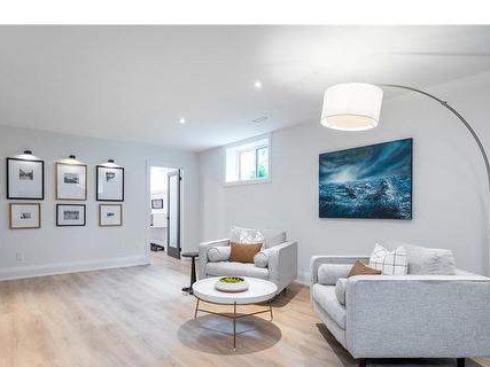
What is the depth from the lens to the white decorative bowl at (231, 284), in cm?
269.7
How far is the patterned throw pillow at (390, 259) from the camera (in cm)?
260.9
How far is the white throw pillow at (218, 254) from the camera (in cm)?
403.1
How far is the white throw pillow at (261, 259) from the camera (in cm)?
367.0
